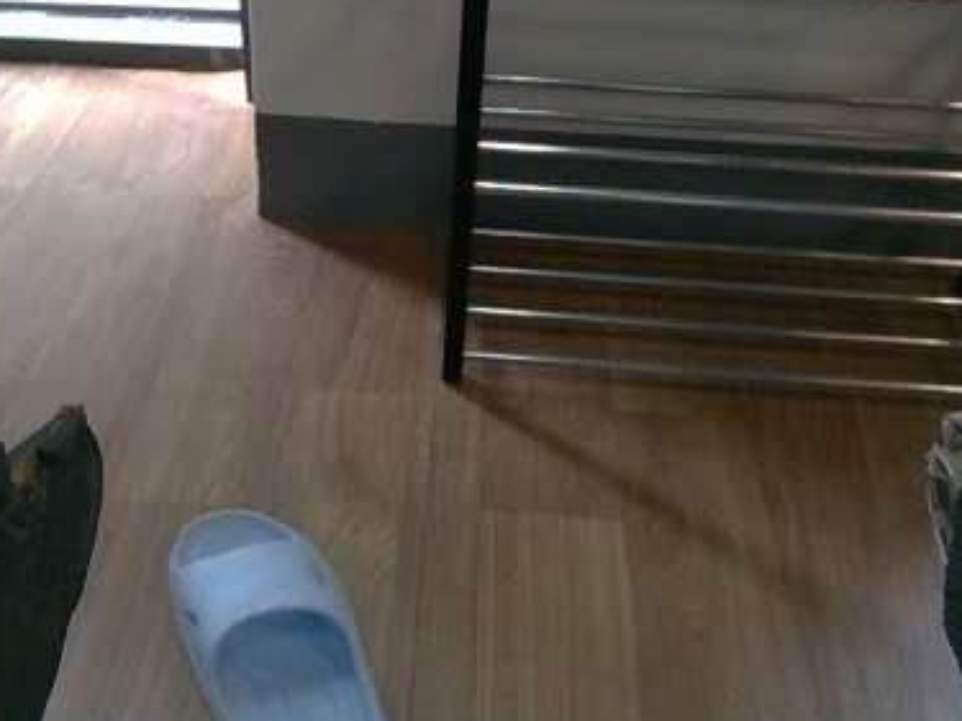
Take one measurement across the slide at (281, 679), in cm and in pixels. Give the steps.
Physical span ≈ 9.4 cm
Endpoints: (210, 703), (364, 653)
Span in the image = √((364 - 210)² + (703 - 653)²) = 162 px
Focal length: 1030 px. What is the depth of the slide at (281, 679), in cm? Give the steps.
Distance = focal length × physical span / span in the image = 1030 × 9.4 / 162 = 59.8 cm
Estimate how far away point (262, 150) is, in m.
0.974
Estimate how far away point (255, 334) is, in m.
0.872
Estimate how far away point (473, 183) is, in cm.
73.3
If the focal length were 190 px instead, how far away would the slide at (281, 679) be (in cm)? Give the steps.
Distance = focal length × physical span / span in the image = 190 × 9.4 / 162 = 11.0 cm
